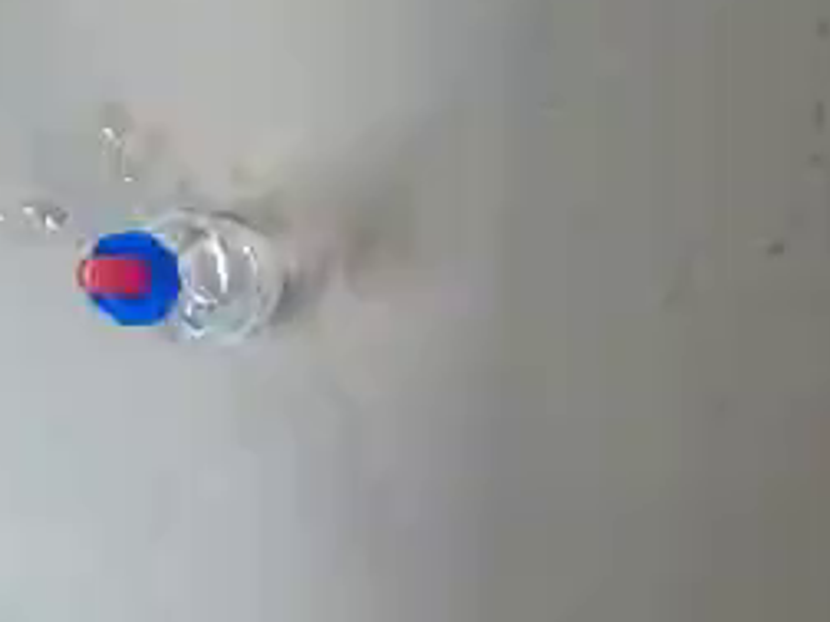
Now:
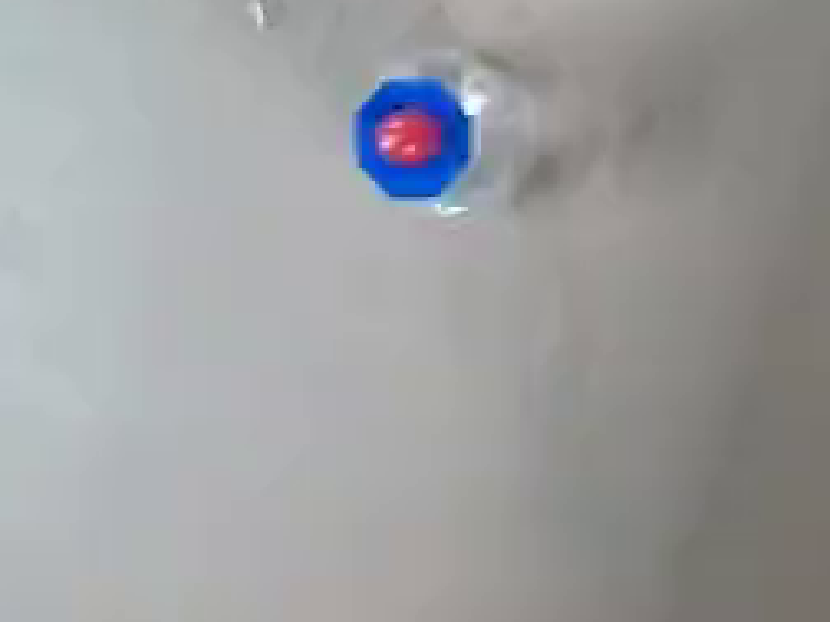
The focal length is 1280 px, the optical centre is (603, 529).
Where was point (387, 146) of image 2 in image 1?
[104, 289]
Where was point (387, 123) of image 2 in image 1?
[101, 272]
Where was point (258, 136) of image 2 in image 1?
[63, 315]
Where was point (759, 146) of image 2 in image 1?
[459, 241]
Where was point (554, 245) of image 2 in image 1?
[314, 353]
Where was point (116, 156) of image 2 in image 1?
out of view
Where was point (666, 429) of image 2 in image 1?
[439, 487]
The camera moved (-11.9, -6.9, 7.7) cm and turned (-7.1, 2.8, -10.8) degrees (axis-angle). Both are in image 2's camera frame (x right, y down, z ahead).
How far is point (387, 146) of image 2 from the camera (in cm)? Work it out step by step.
Same point in image 1: (104, 289)
Lens distortion: small
Corrected for the turn = (104, 289) rotated by (7.1, -2.8, 10.8) degrees = (84, 12)
Disparity in x = 84 - 387 = -303 px
Pixels from centre = 84 - 603 = -519 px
Depth = (focal length * move right - pixels from centre * move ahead) / disparity = (1280 * (-11.9) - (-519) * 7.7) / (-303) = (-15232 - (-3996.3)) / (-303) = -11235.7 / (-303) = 37.1 cm
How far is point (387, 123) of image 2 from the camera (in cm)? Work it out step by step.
Same point in image 1: (101, 272)
Lens distortion: small
Corrected for the turn = (101, 272) rotated by (7.1, -2.8, 10.8) degrees = (83, -7)
Disparity in x = 83 - 387 = -304 px
Pixels from centre = 83 - 603 = -520 px
Depth = (focal length * move right - pixels from centre * move ahead) / disparity = (1280 * (-11.9) - (-520) * 7.7) / (-304) = (-15232 - (-4004)) / (-304) = -11228 / (-304) = 36.9 cm
